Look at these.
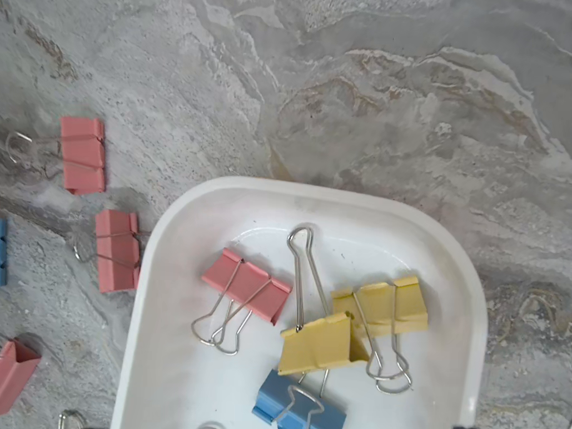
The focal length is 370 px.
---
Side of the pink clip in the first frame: left.
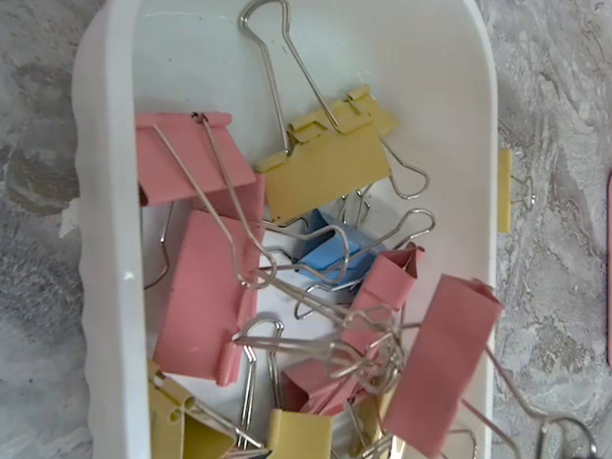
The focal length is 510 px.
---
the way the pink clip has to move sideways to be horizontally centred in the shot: left.
